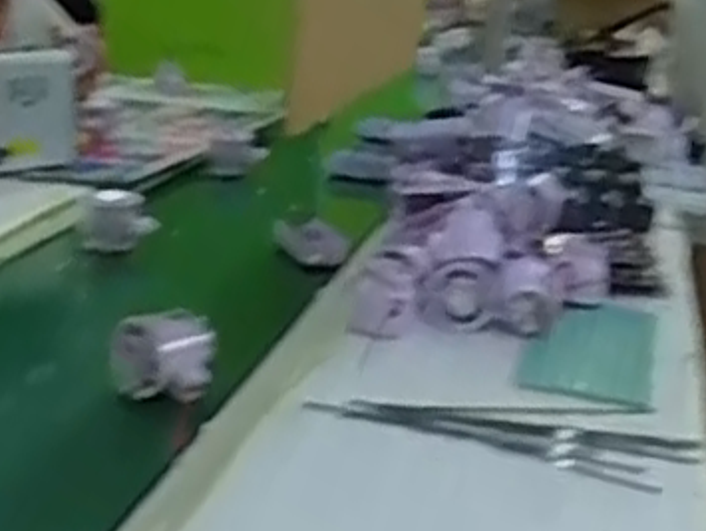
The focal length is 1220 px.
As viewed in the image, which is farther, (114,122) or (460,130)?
(114,122)

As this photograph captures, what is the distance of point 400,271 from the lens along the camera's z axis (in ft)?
3.358

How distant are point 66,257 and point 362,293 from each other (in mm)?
394

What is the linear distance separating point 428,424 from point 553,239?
0.418 metres

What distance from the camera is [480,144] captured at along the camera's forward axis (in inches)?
52.24

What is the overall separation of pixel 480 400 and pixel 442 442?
0.086 m

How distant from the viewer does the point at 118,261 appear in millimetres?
1251

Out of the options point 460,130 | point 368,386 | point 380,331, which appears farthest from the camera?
point 460,130

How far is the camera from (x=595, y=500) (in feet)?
2.486

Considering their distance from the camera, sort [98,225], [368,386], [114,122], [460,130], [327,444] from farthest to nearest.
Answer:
[114,122]
[460,130]
[98,225]
[368,386]
[327,444]

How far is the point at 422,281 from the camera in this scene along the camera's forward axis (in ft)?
3.426

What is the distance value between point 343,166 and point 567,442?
2.576 feet

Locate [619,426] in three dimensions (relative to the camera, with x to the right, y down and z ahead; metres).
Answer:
(0.189, 0.114, 0.874)

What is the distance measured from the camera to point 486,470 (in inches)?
30.69

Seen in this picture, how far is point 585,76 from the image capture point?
1949 millimetres

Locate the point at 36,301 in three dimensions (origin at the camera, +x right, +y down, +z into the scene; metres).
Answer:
(-0.326, 0.037, 1.262)

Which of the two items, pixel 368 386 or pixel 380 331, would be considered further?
pixel 380 331

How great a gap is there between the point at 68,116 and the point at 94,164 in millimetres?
95

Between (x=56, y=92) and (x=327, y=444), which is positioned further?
(x=56, y=92)

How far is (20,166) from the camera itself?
56.63 inches

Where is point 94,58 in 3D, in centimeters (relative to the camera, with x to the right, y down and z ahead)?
(-36.2, -28.9, 169.7)

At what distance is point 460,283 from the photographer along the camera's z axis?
3.413 feet

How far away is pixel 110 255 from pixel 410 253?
35.9 cm
